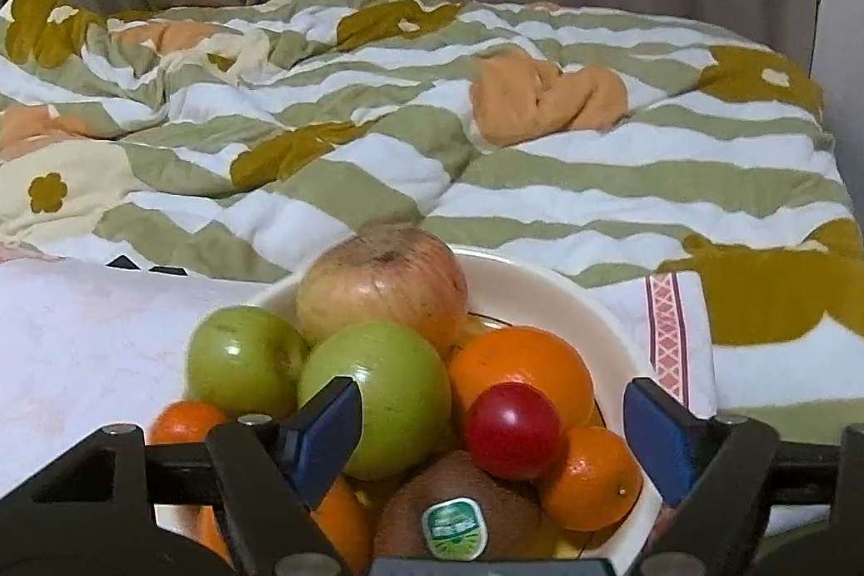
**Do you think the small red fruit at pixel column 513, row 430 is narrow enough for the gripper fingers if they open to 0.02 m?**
no

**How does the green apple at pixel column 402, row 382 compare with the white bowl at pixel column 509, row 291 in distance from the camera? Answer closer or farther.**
closer

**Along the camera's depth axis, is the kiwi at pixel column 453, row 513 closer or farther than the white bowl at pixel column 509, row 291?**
closer

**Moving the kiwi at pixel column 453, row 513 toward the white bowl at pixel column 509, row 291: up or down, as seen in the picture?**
up

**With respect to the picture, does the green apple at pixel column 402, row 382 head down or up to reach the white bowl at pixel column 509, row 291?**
up

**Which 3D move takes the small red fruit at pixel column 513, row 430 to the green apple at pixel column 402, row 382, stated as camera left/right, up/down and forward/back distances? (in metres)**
left 0.036, up 0.014, forward 0.009

